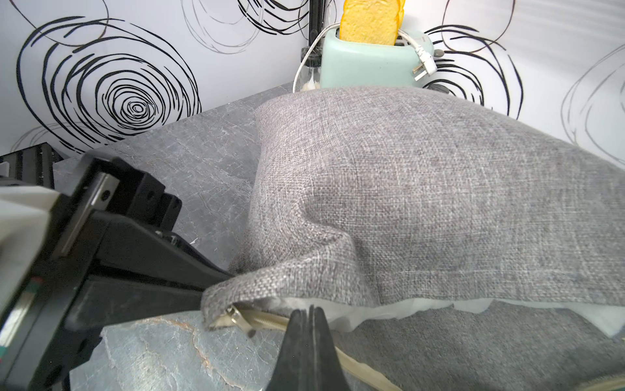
Query: aim check on the tan zipper tape, tolerance 50 mm
(yes/no)
Result: Yes.
Query: How far forward until the jaws are level with the tan zipper tape in millimeters? Digits only.
Result: 11
